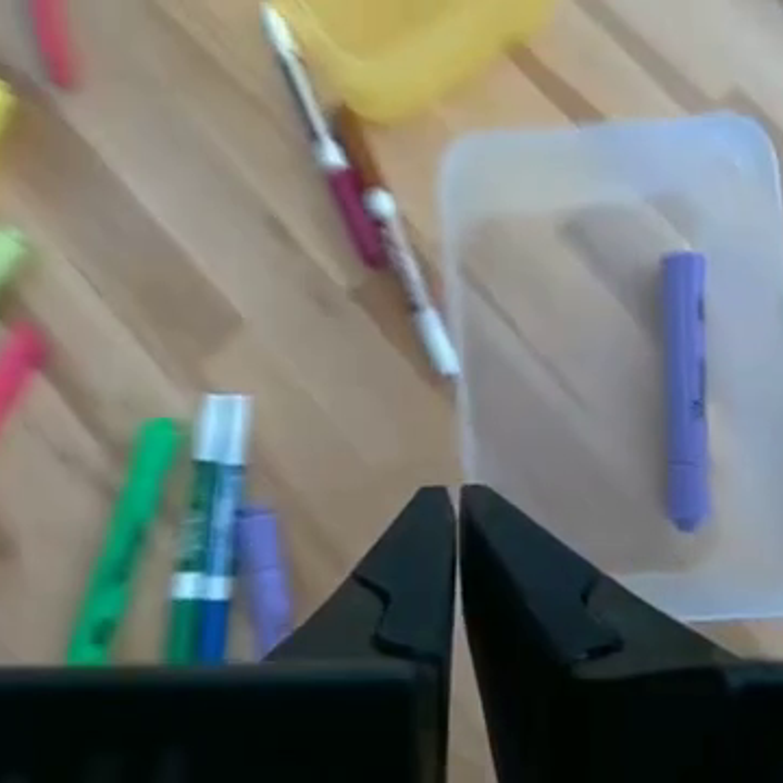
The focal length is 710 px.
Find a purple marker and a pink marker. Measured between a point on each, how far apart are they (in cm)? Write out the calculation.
Purple marker: pixel (681, 264), depth ≈ 30.5 cm
Pink marker: pixel (20, 357), depth ≈ 31.8 cm
Offset in the image plane ≈ 29.6 cm
Depth offset = 31.8 − 30.5 = 1.3 cm
Total distance = √(offset in the image plane² + depth offset²) = √(29.6² + 1.3²) = 29.6 cm
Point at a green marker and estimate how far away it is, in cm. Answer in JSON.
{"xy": [155, 446], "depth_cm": 30.5}
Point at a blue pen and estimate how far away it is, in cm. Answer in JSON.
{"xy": [214, 618], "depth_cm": 30.0}
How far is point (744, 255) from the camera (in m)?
0.32
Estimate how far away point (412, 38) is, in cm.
33.6
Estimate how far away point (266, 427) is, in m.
0.32
